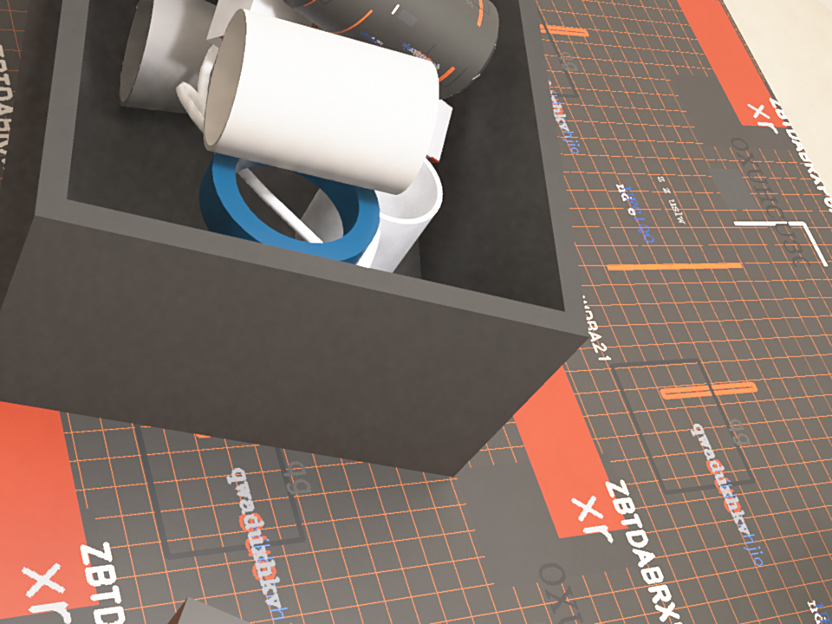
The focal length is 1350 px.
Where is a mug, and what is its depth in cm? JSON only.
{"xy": [320, 104], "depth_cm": 72.3}
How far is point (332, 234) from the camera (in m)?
0.875
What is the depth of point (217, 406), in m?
0.777
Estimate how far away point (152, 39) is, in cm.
85.3
